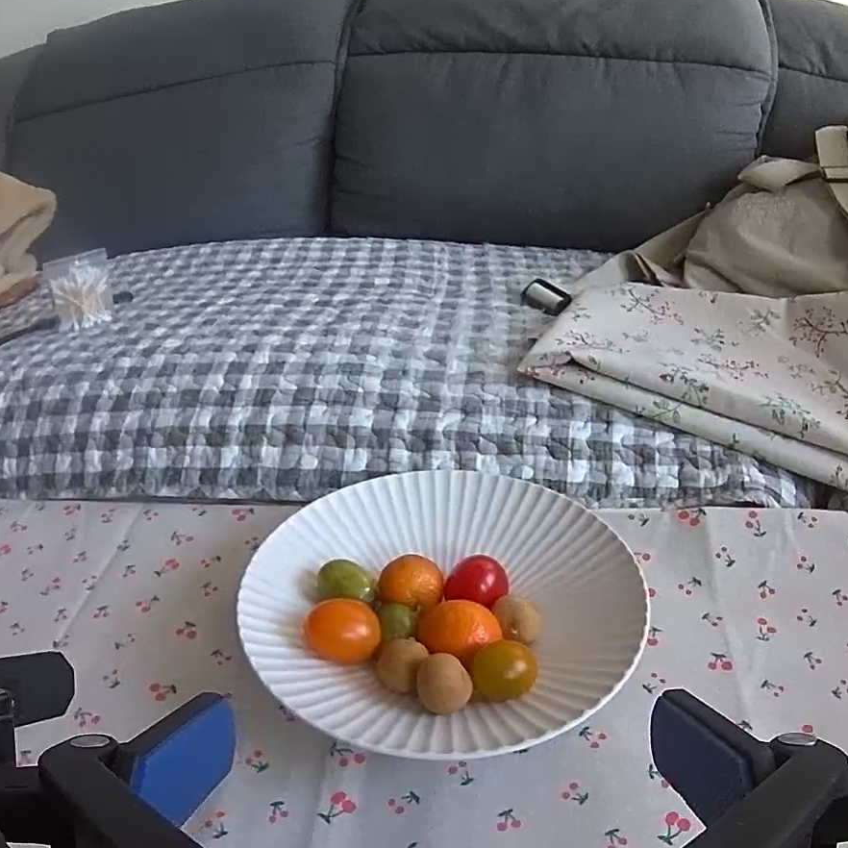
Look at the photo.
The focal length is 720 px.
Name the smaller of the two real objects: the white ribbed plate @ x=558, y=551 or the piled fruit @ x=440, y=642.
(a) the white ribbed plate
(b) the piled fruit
b
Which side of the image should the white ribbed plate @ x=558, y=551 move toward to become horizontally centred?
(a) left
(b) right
a
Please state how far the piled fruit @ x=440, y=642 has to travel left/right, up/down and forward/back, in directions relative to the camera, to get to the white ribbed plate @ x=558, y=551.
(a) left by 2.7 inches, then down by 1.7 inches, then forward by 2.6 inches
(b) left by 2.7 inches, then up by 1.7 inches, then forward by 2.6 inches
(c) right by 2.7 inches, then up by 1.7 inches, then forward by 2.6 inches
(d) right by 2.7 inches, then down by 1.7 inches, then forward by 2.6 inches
c
